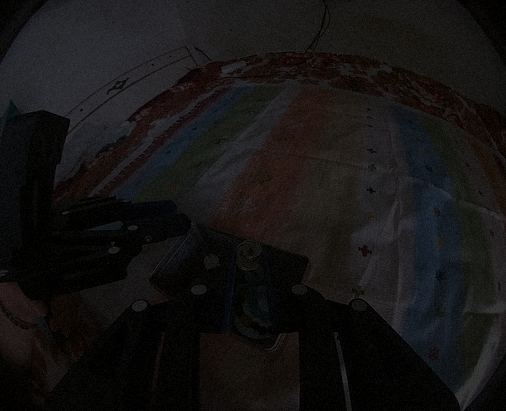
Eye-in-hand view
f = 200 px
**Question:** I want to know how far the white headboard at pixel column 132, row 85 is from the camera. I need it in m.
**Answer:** The depth is 0.737 metres.

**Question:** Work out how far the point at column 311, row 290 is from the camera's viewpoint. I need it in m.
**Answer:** The point at column 311, row 290 sits about 0.077 metres away.

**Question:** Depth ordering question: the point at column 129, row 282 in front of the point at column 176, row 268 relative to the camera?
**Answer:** no

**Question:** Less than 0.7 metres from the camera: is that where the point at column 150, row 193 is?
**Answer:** yes

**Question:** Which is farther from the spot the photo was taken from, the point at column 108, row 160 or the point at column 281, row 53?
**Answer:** the point at column 281, row 53

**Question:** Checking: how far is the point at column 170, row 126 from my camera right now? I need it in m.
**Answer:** The point at column 170, row 126 sits about 0.571 metres away.

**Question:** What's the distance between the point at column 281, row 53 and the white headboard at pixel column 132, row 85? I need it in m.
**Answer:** 0.812 metres

